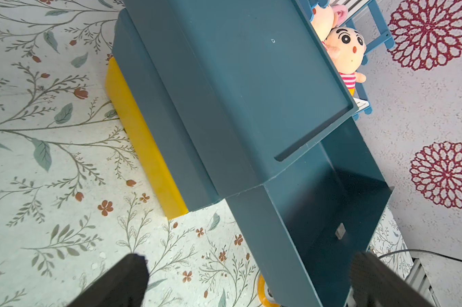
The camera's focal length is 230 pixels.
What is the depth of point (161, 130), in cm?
24.2
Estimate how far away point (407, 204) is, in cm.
70.7
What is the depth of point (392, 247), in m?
0.635
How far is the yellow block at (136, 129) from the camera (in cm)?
27.1
